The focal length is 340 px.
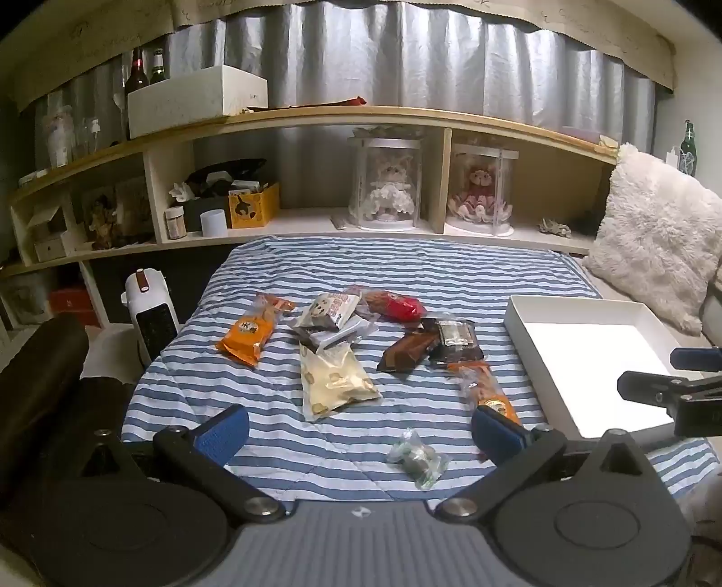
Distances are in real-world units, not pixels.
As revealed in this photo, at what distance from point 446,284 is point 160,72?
0.979m

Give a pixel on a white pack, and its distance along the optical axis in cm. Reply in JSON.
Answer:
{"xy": [332, 309], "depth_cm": 41.9}

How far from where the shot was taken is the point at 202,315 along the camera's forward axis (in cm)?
47.3

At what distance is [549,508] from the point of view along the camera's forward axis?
2.12 inches

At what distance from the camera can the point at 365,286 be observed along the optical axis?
0.562m

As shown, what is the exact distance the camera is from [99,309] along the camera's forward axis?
859 mm

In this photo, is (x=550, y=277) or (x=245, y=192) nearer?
(x=550, y=277)

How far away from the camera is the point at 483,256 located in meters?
0.682

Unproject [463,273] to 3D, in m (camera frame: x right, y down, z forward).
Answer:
(0.197, -0.106, 0.616)

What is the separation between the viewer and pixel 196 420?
322 mm

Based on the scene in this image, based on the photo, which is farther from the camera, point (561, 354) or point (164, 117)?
point (164, 117)

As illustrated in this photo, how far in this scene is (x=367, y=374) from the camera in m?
0.407

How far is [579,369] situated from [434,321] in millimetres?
235

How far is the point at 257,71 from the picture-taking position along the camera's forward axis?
0.773m

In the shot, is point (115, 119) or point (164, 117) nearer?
point (164, 117)

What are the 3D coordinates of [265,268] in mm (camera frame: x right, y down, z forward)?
(-178, -115, 610)

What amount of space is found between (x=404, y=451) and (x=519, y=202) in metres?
0.933

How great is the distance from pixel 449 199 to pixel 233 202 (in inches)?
21.50
